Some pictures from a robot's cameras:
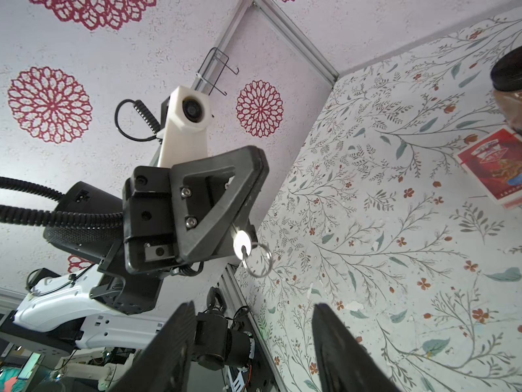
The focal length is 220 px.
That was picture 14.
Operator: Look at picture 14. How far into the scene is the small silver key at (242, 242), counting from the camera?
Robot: 14.8 cm
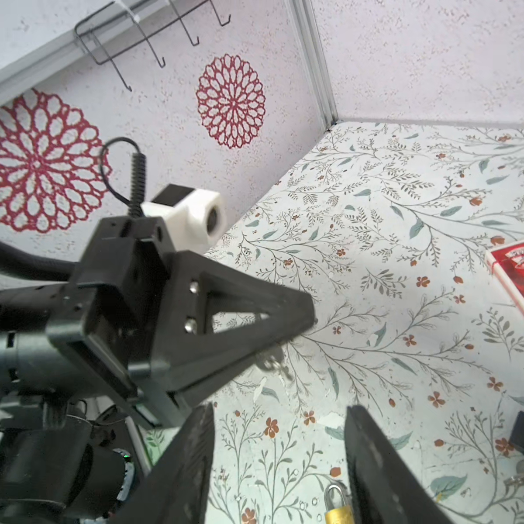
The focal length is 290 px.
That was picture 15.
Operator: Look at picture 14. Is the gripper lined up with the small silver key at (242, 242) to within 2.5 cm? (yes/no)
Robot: Yes
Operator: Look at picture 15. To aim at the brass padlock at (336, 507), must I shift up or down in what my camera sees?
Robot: Down
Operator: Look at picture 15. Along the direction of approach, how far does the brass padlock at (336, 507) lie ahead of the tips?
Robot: 7.9 cm
